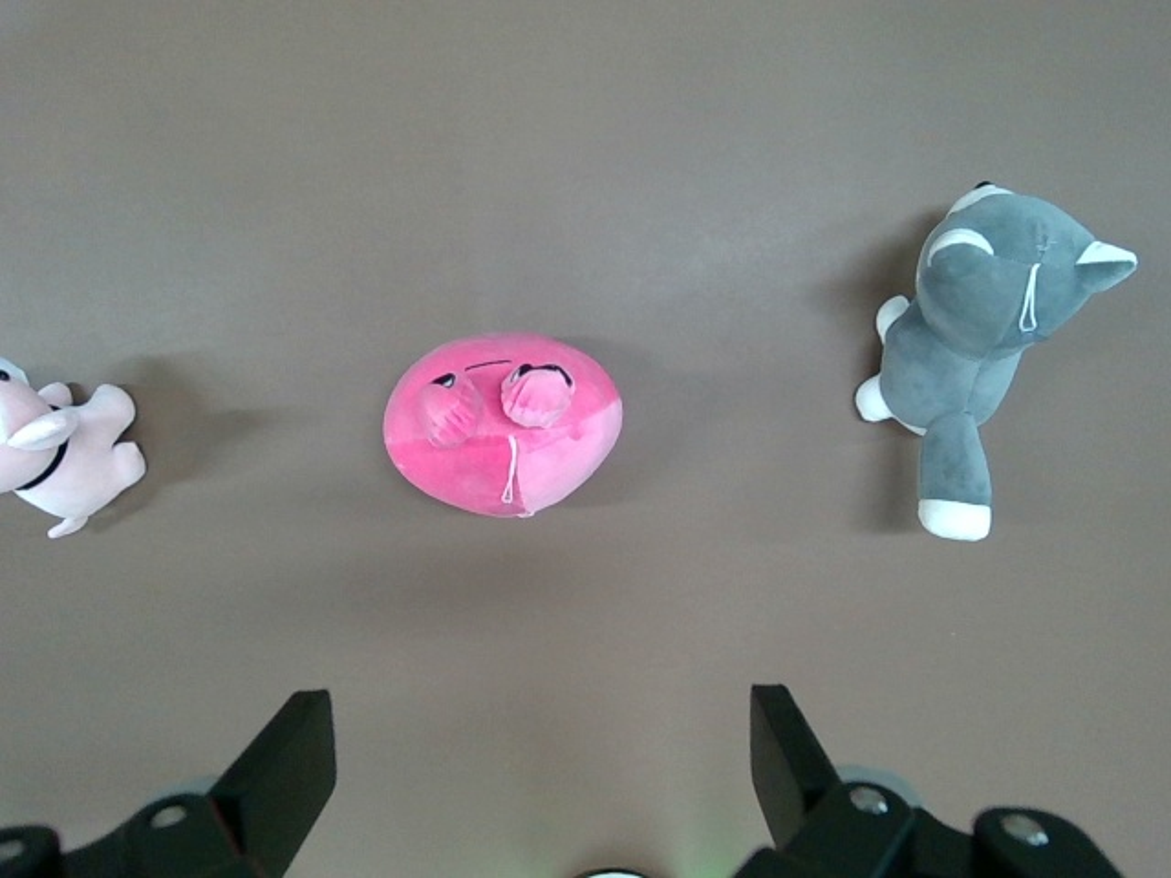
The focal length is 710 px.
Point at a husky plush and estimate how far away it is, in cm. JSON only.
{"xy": [1010, 266], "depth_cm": 48.1}
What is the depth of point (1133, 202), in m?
0.61
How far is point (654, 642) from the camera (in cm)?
68.2
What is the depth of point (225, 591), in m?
0.68
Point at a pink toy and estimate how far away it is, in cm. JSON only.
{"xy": [498, 421], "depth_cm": 49.5}
